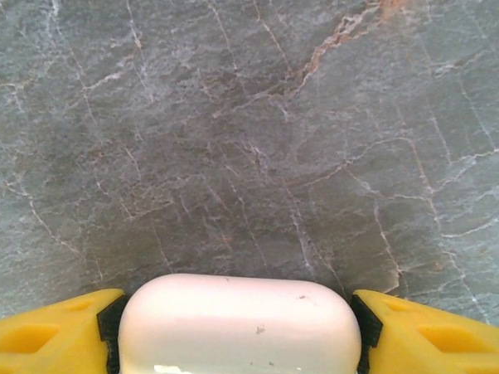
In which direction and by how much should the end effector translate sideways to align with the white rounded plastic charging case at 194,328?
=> Roughly 0.011m to the left.
